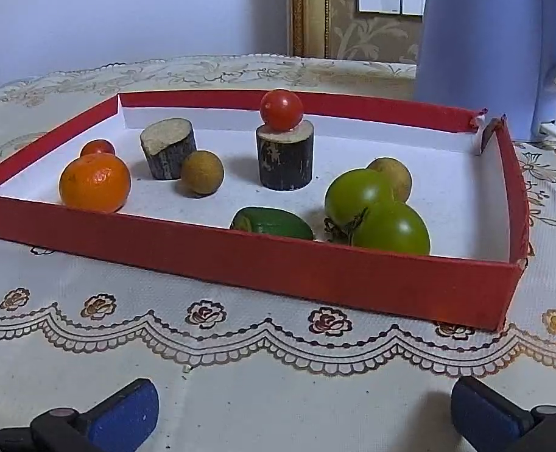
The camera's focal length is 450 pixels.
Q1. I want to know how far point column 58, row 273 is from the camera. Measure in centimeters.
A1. 22.1 cm

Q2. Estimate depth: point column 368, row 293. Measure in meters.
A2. 0.182 m

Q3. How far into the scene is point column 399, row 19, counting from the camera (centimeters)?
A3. 84.2 cm

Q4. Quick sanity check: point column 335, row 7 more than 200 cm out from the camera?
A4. nope

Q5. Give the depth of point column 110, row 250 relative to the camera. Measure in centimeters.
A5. 21.8 cm

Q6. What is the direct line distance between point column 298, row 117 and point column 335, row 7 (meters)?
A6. 0.683 m

